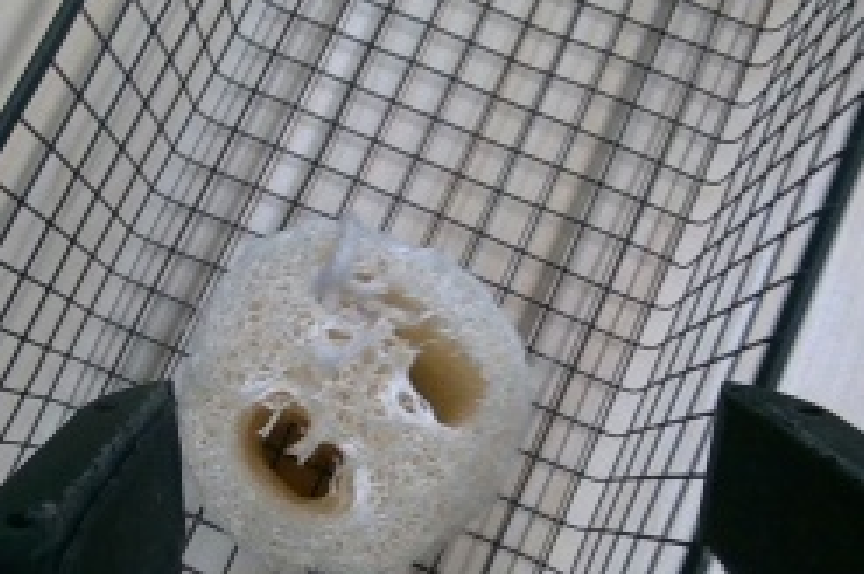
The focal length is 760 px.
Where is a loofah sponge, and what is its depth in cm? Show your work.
Position in the image: (355, 383)
Edge pixels: (290, 569), (406, 246)
Apparent size = √((406 − 290)² + (569 − 246)²) = 343 px
Actual size ≈ 5.9 cm
Depth = focal length × actual size ÷ apparent size = 760 × 5.9 ÷ 343 = 13.1 cm
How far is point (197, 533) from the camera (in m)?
0.20
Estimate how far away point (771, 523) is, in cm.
8.5
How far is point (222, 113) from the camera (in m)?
0.22
